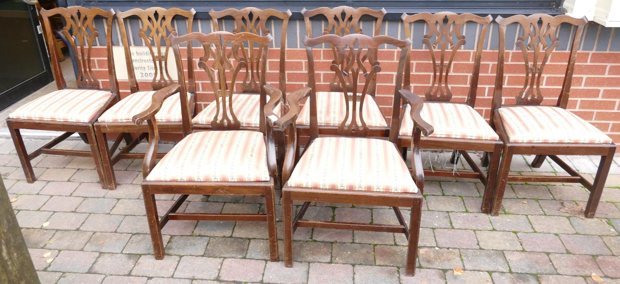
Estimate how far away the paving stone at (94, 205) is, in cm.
277.7
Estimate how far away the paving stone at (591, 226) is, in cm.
252.5
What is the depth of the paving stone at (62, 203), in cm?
280.3
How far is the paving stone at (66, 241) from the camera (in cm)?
245.3
